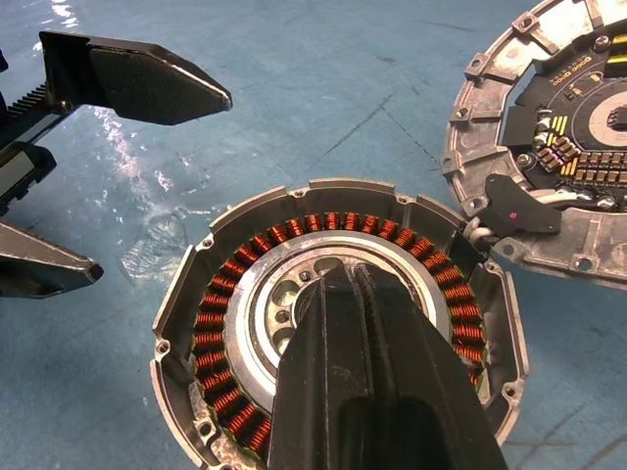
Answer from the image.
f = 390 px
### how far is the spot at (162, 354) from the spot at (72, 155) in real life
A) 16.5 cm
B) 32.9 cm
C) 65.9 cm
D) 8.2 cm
A)

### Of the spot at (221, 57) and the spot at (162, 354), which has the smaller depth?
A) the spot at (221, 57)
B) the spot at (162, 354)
B)

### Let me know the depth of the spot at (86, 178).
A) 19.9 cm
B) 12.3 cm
A)

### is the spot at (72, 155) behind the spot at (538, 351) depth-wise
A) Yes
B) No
A)

